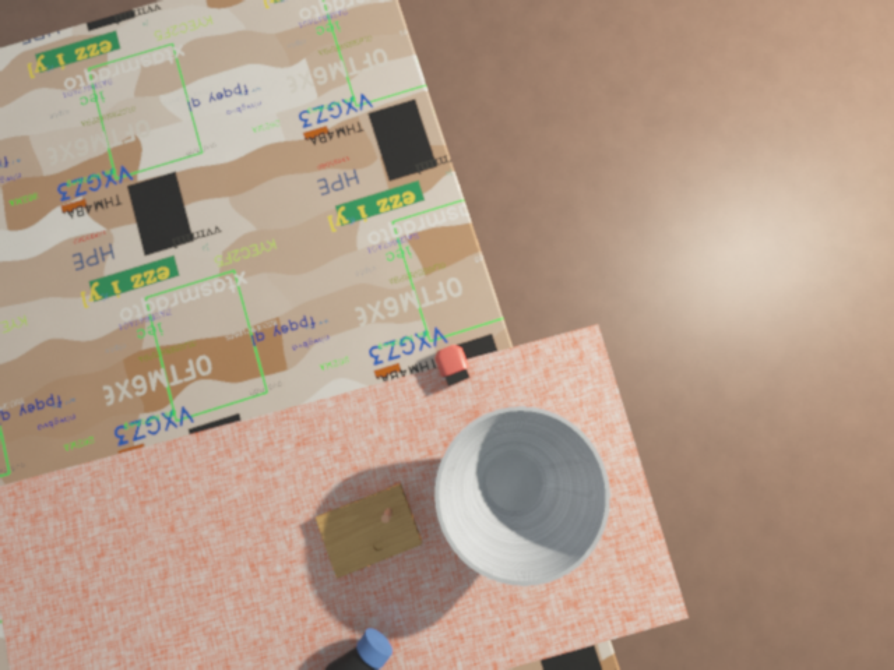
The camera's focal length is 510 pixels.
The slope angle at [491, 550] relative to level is 55°.
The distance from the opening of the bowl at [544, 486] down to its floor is 5.9 cm.
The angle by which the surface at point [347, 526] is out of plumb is 90°.
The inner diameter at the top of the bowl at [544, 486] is 13.9 cm.
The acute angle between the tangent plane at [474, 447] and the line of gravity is 36°.
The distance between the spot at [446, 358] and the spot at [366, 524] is 17.2 cm.
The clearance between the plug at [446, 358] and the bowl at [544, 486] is 5.6 cm.
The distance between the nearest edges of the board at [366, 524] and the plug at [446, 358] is 10.3 cm.
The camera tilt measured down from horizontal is 83°.
